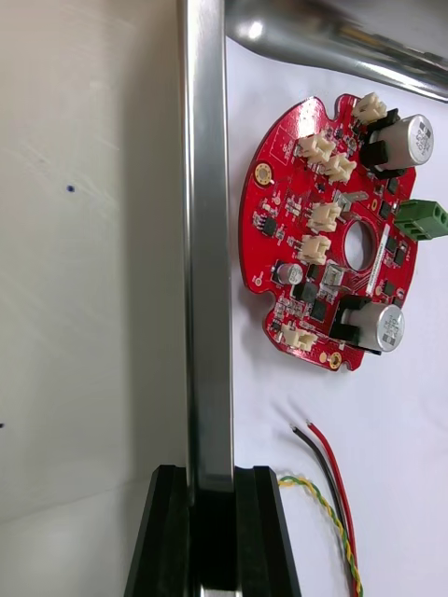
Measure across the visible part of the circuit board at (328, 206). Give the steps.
Actual span ≈ 10.6 cm
Edge pixels: (328, 117), (328, 367)
Span in pixels = 367 - 117 = 250 px
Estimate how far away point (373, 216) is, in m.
0.168
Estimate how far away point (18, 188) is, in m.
0.107
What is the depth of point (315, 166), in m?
0.149
